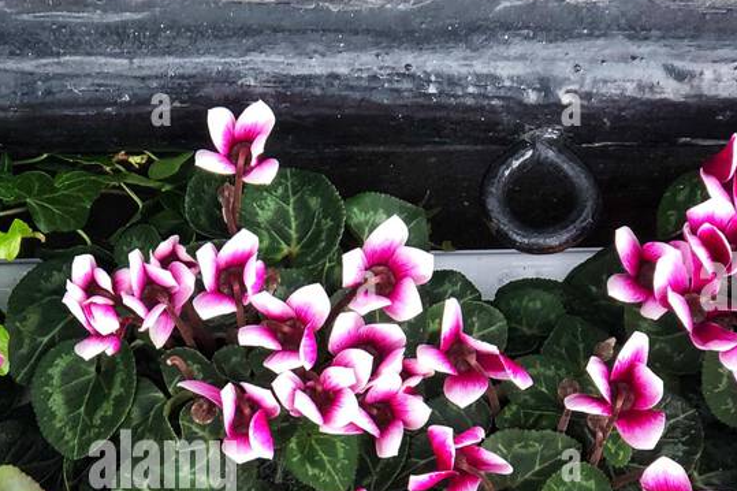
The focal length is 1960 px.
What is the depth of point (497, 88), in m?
0.75
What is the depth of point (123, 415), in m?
0.65
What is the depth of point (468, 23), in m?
0.74
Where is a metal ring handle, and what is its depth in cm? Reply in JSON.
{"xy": [538, 163], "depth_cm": 77.2}
